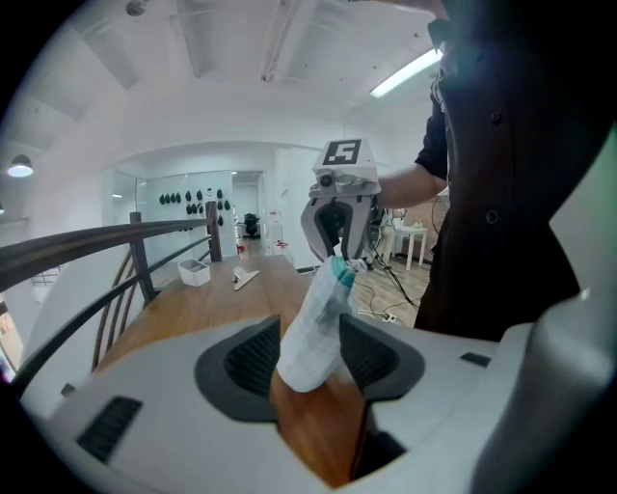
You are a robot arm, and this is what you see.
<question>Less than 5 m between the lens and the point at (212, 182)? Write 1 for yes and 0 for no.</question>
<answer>1</answer>
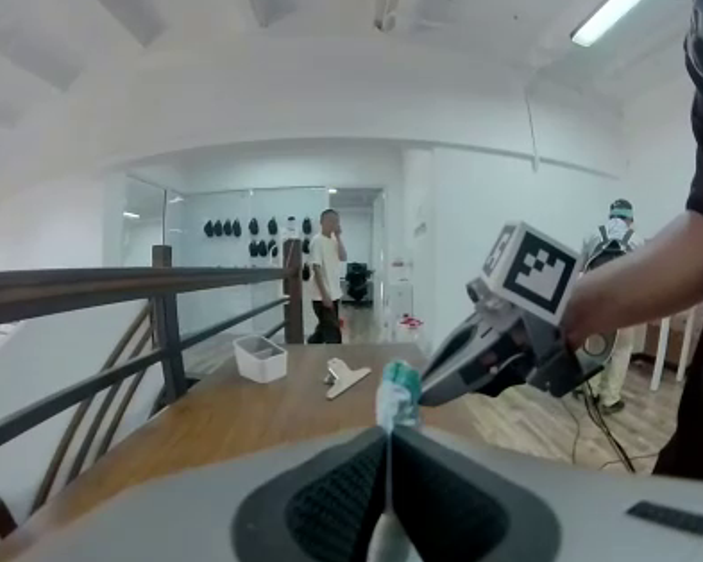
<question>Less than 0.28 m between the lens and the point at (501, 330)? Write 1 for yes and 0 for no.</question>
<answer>1</answer>
